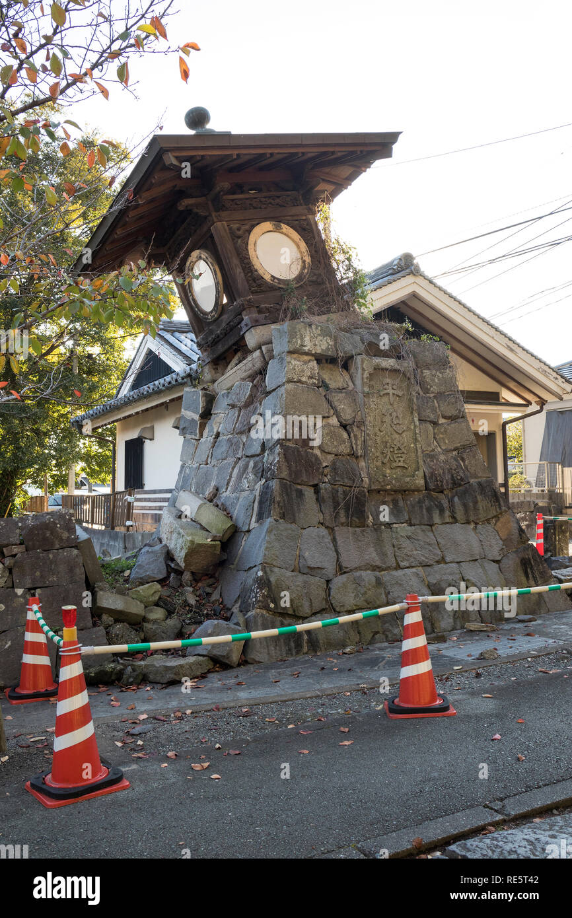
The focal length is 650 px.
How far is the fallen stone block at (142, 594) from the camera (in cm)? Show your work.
Edges: (127, 593), (161, 593)
Actual size ≈ 37.3 cm
Size in pixels = 161 - 127 = 34 px
Depth = focal length × actual size / size in pixels = 650 × 37.3 / 34 = 713.1 cm
